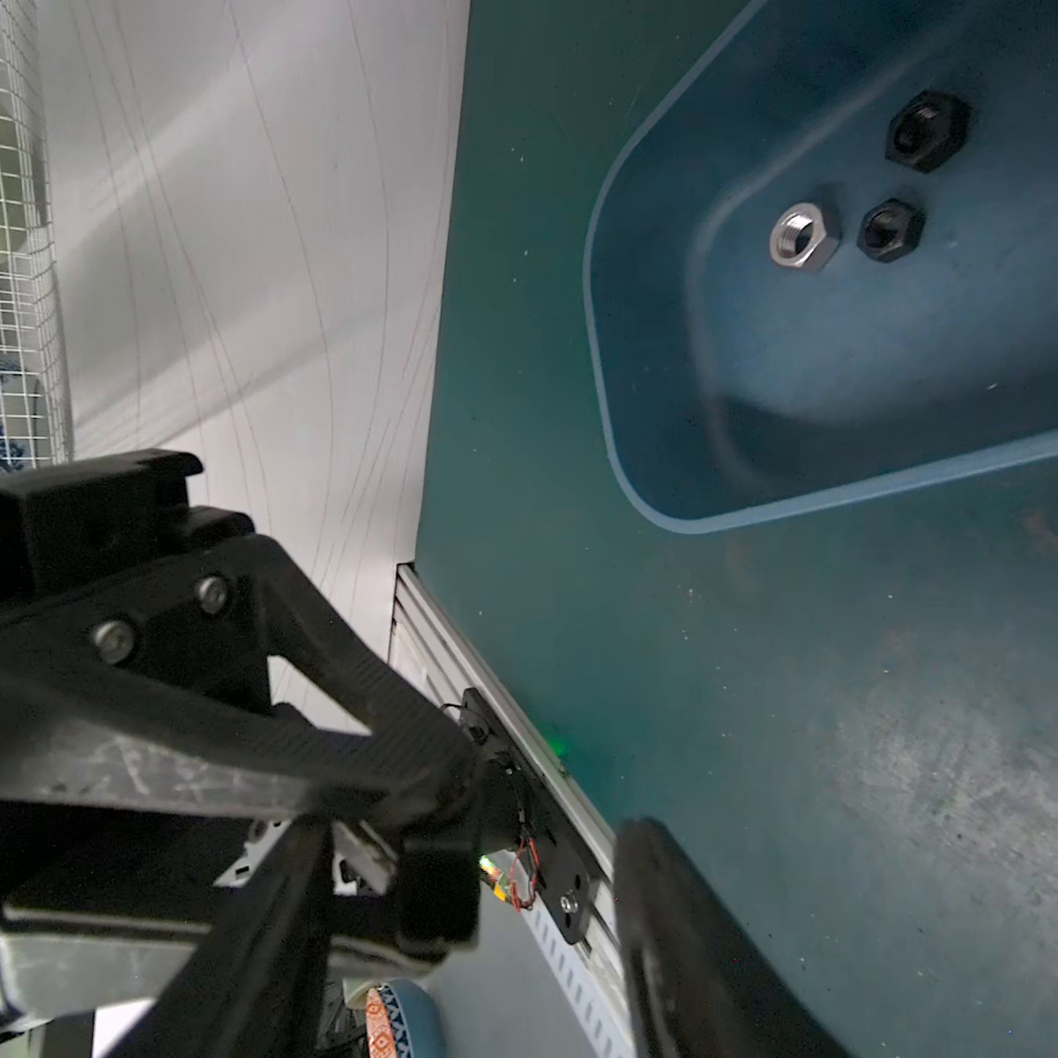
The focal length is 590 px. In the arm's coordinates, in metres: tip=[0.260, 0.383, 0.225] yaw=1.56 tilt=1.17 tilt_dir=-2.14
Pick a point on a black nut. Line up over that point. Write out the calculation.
Black nut: at (927, 130)
Going straight down, the gripper lands at: (1053, 705)
Error right in the image ≈ -0.021 m
Error up in the image ≈ 0.185 m
Image right, in the arm's axes = (cos(yaw), sin(yaw)) = (cos(1.56), sin(1.56)) = (0.011, 1.000)
Image up, in the arm's axes = (-sin(yaw), cos(yaw)) = (-1.000, 0.011)
Move = error right × image right + error up × image up = -0.021 × (0.011, 1.000) + 0.185 × (-1.000, 0.011) = (-0.185, -0.019) m
Goal = tip + move = (0.260, 0.383) + (-0.185, -0.019) = (0.075, 0.364) m
Length of the move = √((-0.185)² + (-0.019)²) = 0.186 m
Lined up before the move (within 0.02 m)? 0.186 ≥ 0.02, so no
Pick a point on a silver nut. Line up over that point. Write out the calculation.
Silver nut: at (803, 233)
Going straight down, the gripper lands at: (1053, 705)
Error right in the image ≈ -0.069 m
Error up in the image ≈ 0.171 m
Image right, in the arm's axes = (cos(yaw), sin(yaw)) = (cos(1.56), sin(1.56)) = (0.011, 1.000)
Image up, in the arm's axes = (-sin(yaw), cos(yaw)) = (-1.000, 0.011)
Move = error right × image right + error up × image up = -0.069 × (0.011, 1.000) + 0.171 × (-1.000, 0.011) = (-0.172, -0.067) m
Goal = tip + move = (0.260, 0.383) + (-0.172, -0.067) = (0.088, 0.316) m
Length of the move = √((-0.172)² + (-0.067)²) = 0.185 m
Lined up before the move (within 0.02 m)? 0.185 ≥ 0.02, so no
